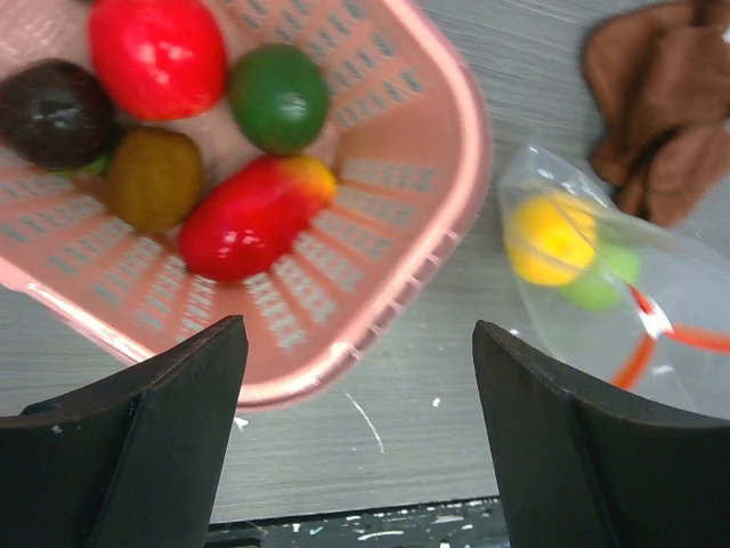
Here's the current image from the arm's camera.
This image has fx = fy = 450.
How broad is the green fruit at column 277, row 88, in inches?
Just about 2.3 inches.
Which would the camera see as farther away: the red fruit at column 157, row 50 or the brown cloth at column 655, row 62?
My answer is the brown cloth.
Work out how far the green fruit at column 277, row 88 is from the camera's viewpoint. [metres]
Close to 0.257 metres.
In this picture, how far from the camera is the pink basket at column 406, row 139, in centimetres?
Close to 24.7 centimetres.
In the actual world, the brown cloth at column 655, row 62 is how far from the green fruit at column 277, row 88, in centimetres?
About 35.8 centimetres.
